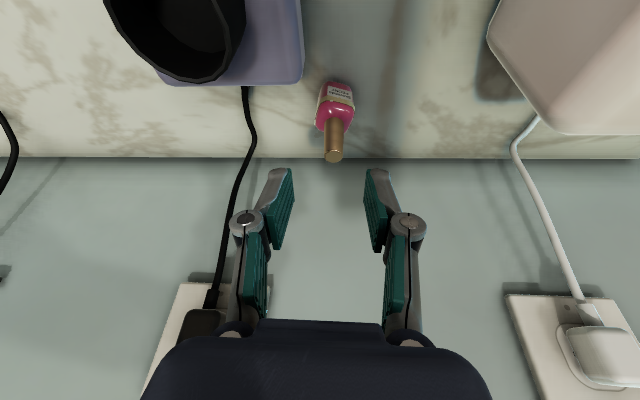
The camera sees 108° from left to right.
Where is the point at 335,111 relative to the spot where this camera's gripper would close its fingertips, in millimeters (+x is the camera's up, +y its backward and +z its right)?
(73, -59, 8)

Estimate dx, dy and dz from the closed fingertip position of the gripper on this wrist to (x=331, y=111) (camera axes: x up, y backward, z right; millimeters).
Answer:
(72, -59, 5)

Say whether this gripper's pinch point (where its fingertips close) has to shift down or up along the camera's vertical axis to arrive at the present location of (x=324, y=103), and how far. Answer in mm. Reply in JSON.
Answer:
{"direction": "up", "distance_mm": 79}

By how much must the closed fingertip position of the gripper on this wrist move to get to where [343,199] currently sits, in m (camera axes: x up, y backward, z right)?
(0.000, -0.134, 0.022)

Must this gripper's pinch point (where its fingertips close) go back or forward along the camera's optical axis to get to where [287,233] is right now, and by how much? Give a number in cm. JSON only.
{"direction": "forward", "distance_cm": 11.3}

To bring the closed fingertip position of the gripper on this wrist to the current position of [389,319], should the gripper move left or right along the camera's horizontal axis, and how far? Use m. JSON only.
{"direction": "right", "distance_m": 0.018}

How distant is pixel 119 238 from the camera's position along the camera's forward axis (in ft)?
0.834

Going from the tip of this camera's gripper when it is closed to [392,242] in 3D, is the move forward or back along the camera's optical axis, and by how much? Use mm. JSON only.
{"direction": "back", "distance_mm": 41}

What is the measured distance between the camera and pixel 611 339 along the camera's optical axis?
157 mm

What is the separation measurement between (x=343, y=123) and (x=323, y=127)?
0.018 meters

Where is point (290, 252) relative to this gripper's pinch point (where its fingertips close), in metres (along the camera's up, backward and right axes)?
(-0.054, -0.101, -0.034)

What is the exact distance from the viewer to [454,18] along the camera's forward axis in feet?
0.561

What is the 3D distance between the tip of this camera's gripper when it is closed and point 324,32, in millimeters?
137

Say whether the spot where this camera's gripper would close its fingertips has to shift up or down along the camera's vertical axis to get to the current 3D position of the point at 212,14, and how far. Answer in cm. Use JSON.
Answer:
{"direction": "up", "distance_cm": 10.4}

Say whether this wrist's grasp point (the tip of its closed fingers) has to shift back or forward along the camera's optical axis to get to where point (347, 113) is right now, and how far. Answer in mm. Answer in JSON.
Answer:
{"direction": "forward", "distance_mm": 61}

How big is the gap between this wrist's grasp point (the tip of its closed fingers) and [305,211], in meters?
0.129

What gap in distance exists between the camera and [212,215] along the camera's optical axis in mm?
265

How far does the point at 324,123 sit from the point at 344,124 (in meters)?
0.018

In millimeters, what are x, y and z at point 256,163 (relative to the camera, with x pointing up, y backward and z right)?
(48, -306, -83)

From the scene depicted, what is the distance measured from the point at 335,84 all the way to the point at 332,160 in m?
0.076
